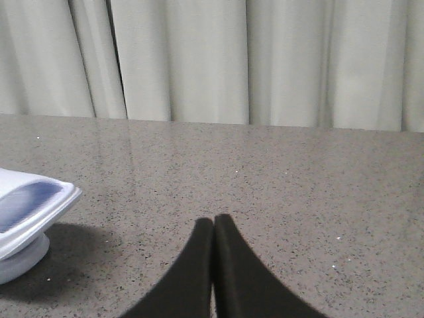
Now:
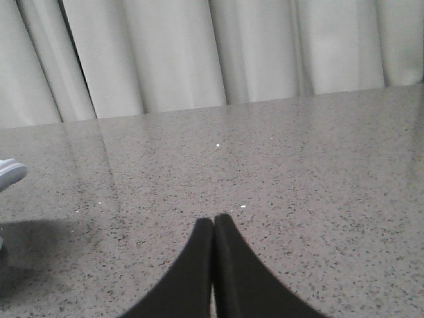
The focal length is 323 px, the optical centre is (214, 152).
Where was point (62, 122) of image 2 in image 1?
[95, 117]
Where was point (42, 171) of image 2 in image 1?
[79, 172]
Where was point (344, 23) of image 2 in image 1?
[372, 66]
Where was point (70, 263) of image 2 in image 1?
[105, 273]
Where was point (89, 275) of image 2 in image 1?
[121, 288]
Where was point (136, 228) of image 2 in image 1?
[160, 249]
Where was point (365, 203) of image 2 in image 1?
[358, 259]
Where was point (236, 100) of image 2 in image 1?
[258, 121]
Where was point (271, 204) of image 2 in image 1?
[277, 245]
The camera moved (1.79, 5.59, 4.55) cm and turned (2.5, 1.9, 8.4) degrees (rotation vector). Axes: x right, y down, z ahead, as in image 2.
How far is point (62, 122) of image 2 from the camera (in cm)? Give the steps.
In image 1: (95, 117)
Lens distortion: small
Corrected for the turn = (95, 117) rotated by (-2.5, -1.9, -8.4) degrees = (80, 149)
Shift in y = 149 - 122 = 27 px
Pixels from centre = 149 - 152 = -3 px
Depth = (focal length * move down - pixels from centre * move ahead) / shift = (323 * 5.59 - (-3) * 4.55) / 27 = (1805.57 - (-13.65)) / 27 = 1819.22 / 27 = 67.4 cm
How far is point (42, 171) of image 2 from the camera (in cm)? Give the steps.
In image 1: (79, 172)
Lens distortion: small
Corrected for the turn = (79, 172) rotated by (-2.5, -1.9, -8.4) degrees = (71, 207)
Shift in y = 207 - 171 = 36 px
Pixels from centre = 207 - 152 = 55 px
Depth = (focal length * move down - pixels from centre * move ahead) / shift = (323 * 5.59 - 55 * 4.55) / 36 = (1805.57 - 250.25) / 36 = 1555.32 / 36 = 43.2 cm
